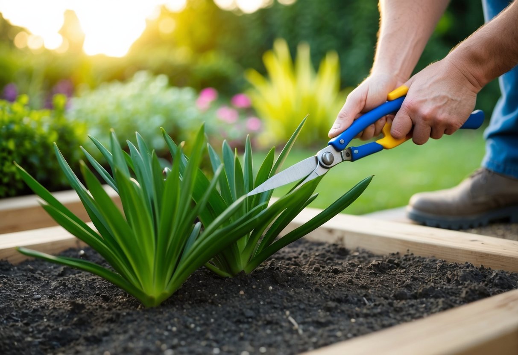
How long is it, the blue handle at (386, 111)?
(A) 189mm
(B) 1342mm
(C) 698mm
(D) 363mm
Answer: (A)
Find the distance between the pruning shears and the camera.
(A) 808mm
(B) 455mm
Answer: (A)
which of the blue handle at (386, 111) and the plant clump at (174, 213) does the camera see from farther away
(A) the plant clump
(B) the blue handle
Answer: (B)
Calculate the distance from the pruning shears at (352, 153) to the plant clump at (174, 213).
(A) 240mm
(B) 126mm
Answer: (A)
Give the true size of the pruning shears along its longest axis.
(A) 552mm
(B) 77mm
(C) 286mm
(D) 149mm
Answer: (C)
